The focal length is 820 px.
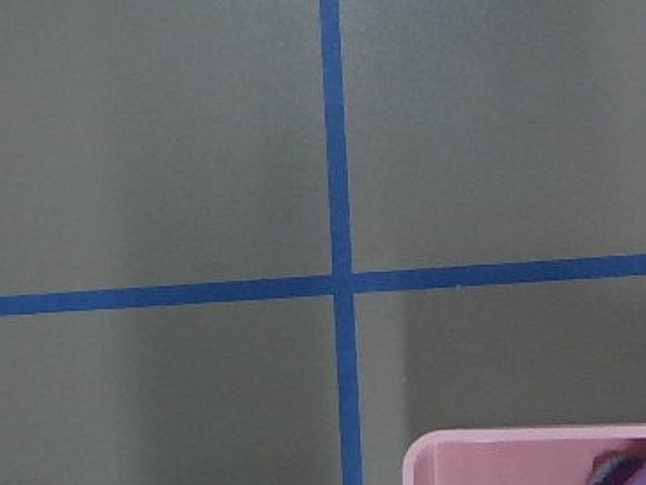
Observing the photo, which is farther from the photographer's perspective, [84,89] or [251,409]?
[84,89]

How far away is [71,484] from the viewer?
41.0cm

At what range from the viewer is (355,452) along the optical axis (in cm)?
39.5

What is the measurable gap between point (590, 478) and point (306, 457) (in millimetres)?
134

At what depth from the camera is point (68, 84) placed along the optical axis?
0.44 m

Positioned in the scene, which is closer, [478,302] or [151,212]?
[478,302]

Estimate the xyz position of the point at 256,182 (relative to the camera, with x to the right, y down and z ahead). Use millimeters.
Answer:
(-34, -31, 418)

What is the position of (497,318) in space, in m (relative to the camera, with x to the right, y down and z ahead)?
(0.085, 0.037, 0.394)

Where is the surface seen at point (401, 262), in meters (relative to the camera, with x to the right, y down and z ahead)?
(0.039, 0.010, 0.404)

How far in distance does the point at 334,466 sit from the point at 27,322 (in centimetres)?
17.4

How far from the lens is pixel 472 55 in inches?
16.22

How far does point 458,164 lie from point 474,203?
21mm

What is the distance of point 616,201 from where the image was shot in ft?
1.29

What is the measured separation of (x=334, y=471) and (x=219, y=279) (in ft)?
0.36

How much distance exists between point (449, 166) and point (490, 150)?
2.1 cm

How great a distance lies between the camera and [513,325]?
0.39 meters

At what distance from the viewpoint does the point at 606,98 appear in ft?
1.31

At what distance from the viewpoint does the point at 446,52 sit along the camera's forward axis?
1.358 ft

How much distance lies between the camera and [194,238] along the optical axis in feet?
1.37

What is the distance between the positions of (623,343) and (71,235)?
0.28 m
